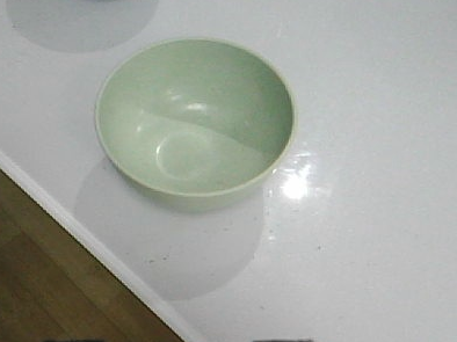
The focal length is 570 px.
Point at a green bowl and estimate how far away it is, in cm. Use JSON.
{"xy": [196, 121], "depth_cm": 43.4}
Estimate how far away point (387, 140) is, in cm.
43.9
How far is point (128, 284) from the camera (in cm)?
38.7
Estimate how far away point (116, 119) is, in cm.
39.6
